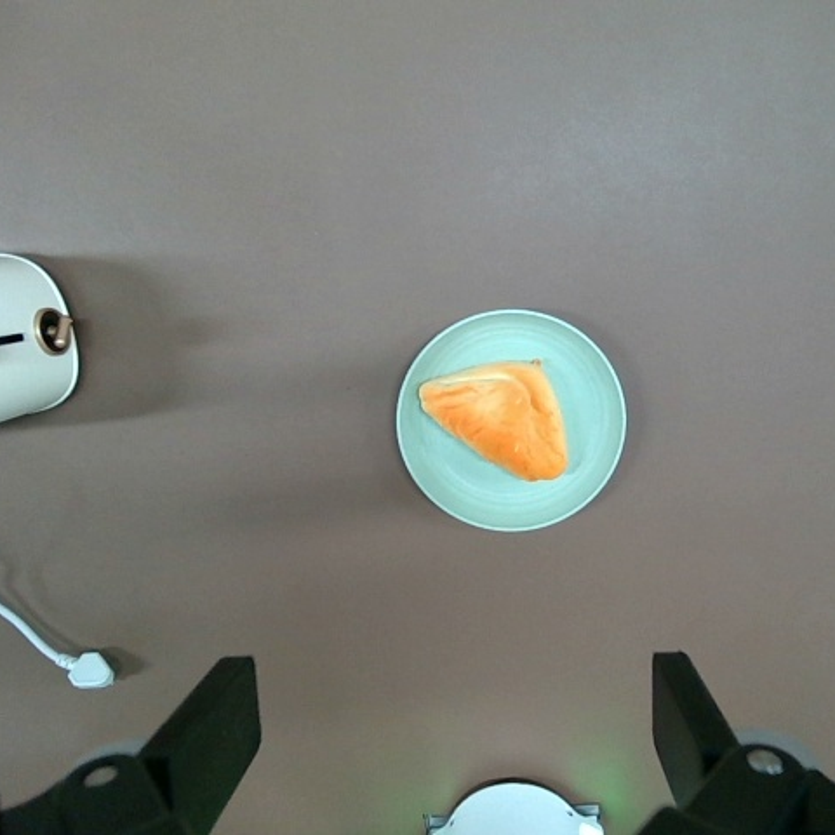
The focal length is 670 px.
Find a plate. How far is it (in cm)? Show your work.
Pixel: (470, 487)
Opposite edges: (397, 420), (625, 420)
Size in the image = 625 − 397 = 228 px
True size ≈ 20.0 cm
Distance = focal length × true size ÷ size in the image = 670 × 20.0 ÷ 228 = 58.8 cm
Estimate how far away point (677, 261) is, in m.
0.572
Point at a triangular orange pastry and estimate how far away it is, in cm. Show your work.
Pixel: (498, 407)
Opposite edges: (454, 435), (561, 413)
Size in the image = √((561 − 454)² + (435 − 413)²) = 109 px
True size ≈ 9.4 cm
Distance = focal length × true size ÷ size in the image = 670 × 9.4 ÷ 109 = 57.8 cm
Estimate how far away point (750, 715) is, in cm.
67.9
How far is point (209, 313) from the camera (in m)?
0.584
